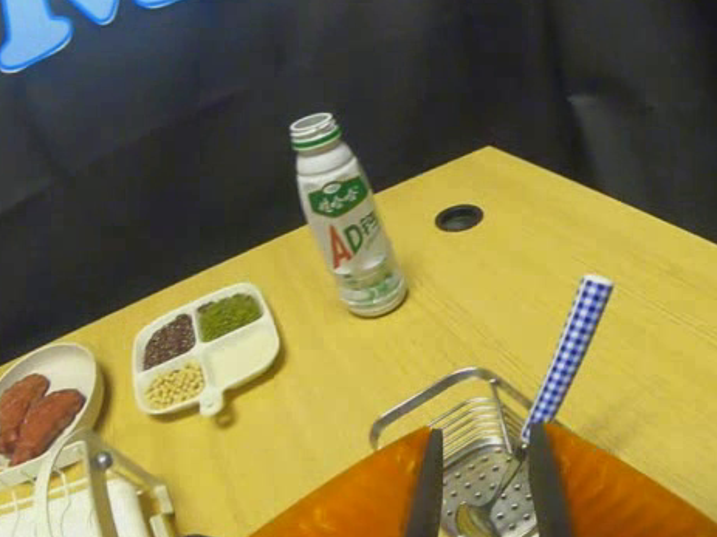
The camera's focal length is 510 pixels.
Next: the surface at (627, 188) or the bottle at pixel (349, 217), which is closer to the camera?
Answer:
the bottle at pixel (349, 217)
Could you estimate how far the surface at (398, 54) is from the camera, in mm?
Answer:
720 mm
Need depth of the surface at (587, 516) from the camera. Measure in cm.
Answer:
9 cm
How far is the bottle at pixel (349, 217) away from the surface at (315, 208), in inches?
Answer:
1 in
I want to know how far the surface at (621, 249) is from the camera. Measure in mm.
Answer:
429 mm
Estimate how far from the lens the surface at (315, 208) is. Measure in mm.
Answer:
393 mm
